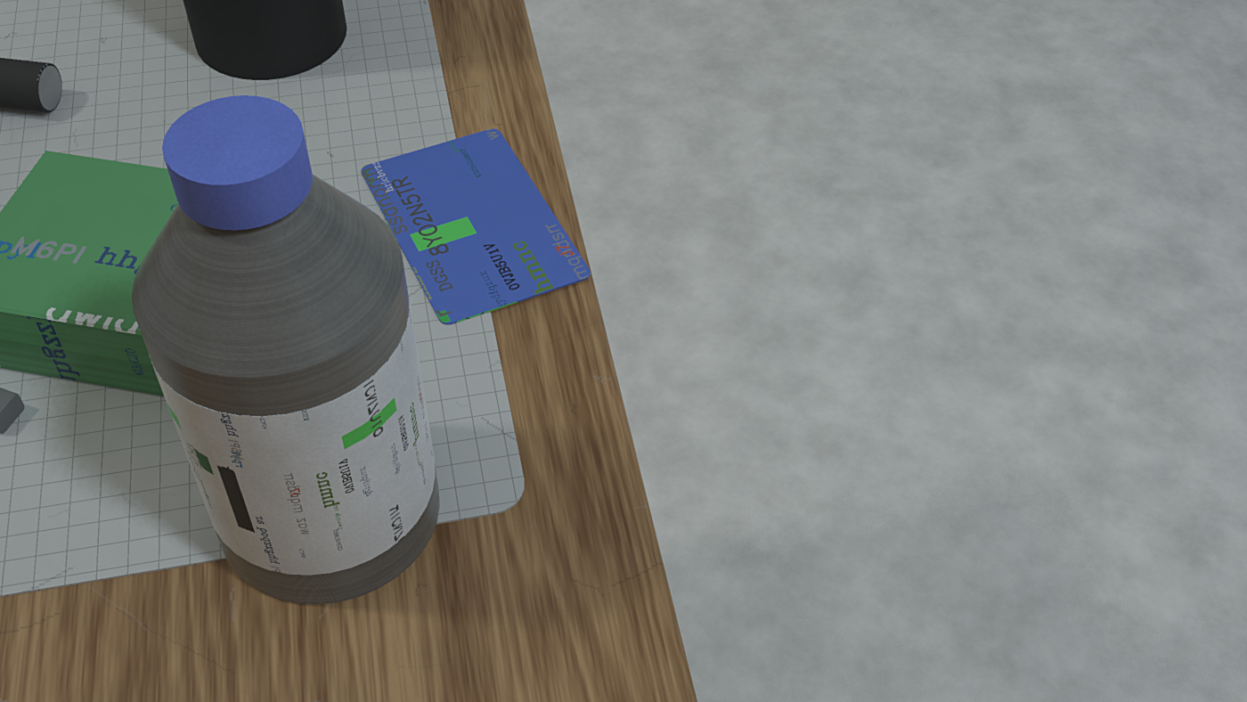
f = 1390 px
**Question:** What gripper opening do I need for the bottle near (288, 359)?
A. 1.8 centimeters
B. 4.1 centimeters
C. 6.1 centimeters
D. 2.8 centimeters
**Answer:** C

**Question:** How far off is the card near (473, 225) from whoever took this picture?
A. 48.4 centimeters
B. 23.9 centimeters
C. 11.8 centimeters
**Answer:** A

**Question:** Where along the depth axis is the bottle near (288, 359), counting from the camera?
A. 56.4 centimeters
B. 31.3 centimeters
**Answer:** B

